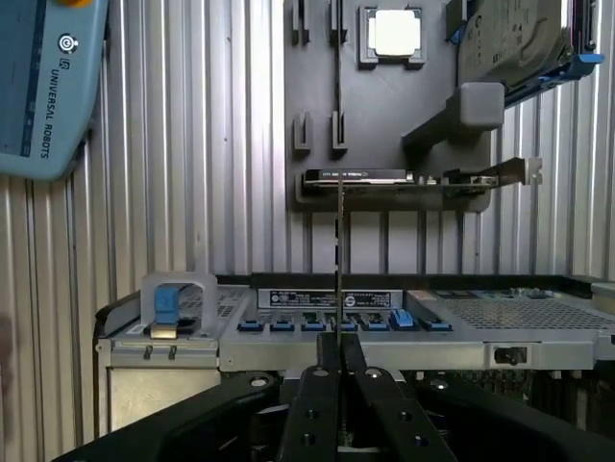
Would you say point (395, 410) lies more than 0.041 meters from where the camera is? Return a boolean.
true
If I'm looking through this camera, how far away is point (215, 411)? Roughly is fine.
approximately 0.09 meters
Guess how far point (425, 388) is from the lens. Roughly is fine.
approximately 0.10 meters
